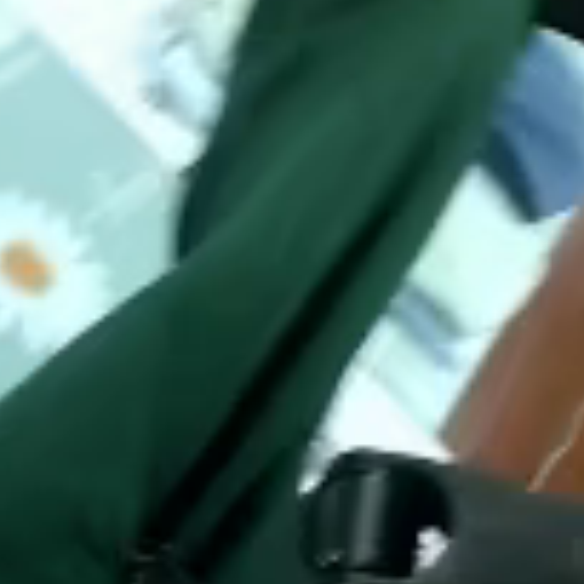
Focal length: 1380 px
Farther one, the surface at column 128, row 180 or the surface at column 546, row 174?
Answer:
the surface at column 546, row 174
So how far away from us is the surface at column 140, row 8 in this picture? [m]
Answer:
about 1.004 m
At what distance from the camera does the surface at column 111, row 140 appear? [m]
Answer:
about 0.915 m
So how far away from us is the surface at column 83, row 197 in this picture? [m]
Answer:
about 0.873 m
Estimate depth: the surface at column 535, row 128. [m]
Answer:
about 1.202 m
